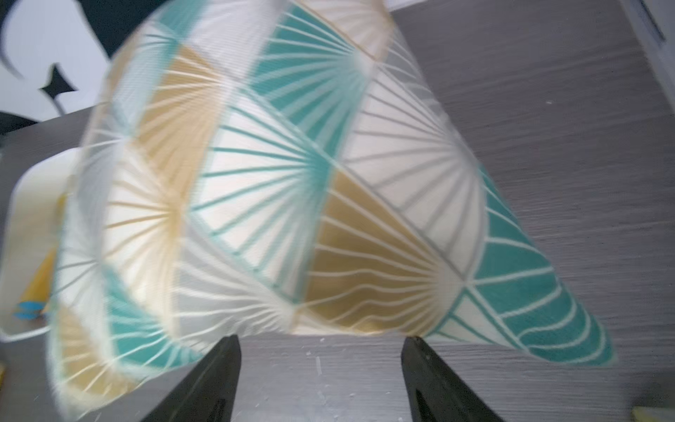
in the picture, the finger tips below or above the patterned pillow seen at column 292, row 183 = below
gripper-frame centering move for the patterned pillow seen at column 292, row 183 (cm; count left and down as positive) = [1.6, -5.2]
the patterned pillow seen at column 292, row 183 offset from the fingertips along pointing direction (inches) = 1.3
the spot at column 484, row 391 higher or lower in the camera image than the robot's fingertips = lower
